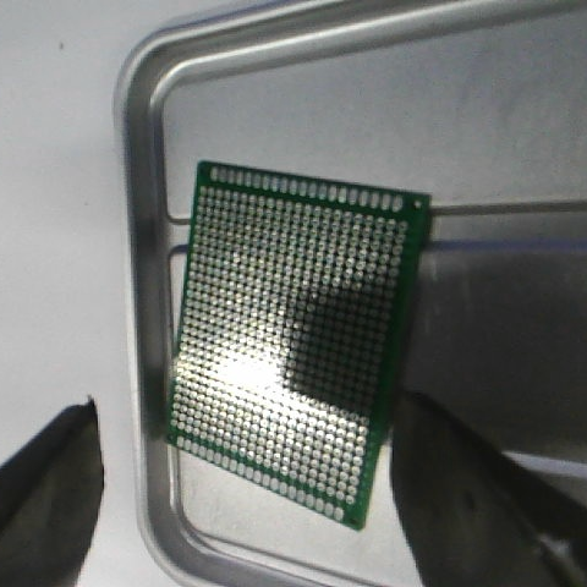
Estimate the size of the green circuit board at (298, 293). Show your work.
True size ≈ 8.0 cm
Edges: (269, 489), (316, 179)
Size in the image = √((316 - 269)² + (489 - 179)²) = 314 px
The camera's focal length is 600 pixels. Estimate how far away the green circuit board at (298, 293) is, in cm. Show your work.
Distance from the camera = focal length · true size / size in the image = 600 · 8.0 / 314 = 15.3 cm
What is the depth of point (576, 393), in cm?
11.7
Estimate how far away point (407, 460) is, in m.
0.106
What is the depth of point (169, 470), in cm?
17.3
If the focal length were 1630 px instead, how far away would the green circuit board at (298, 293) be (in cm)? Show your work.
Distance from the camera = focal length · true size / size in the image = 1630 · 8.0 / 314 = 41.5 cm
